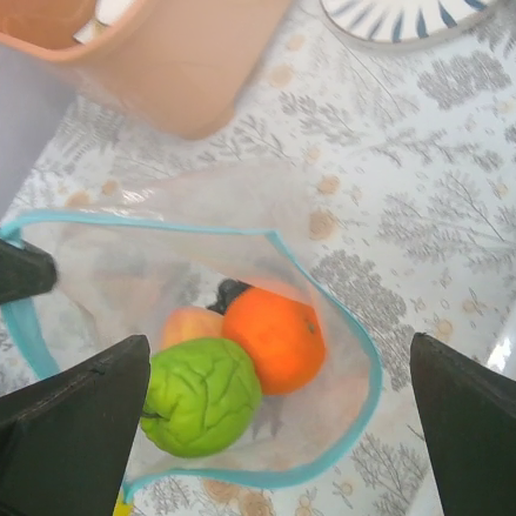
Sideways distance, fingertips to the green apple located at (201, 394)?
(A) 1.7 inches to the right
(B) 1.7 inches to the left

B

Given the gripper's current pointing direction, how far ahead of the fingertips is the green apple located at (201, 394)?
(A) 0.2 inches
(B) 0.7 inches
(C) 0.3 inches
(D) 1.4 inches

D

